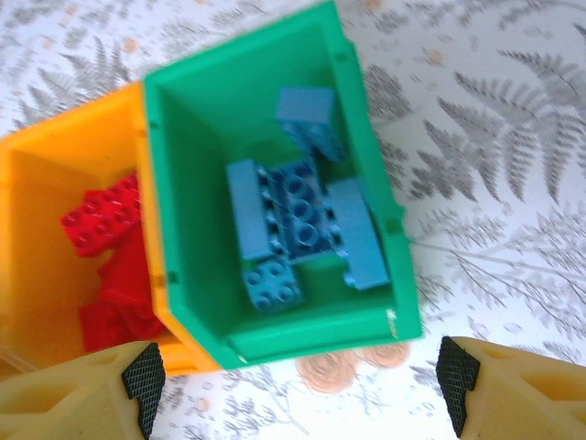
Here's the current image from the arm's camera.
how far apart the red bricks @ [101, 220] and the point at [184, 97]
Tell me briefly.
That's roughly 10.0 cm.
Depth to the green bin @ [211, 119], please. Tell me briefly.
About 25.5 cm.
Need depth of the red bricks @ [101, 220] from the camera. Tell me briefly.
Roughly 24.0 cm.
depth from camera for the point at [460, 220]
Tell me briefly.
About 22.2 cm.
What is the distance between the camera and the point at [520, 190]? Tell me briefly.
21.4 cm or so.
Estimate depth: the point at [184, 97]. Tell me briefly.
Roughly 22.5 cm.
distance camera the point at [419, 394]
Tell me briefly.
Approximately 21.4 cm.
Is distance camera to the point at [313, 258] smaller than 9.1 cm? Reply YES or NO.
NO
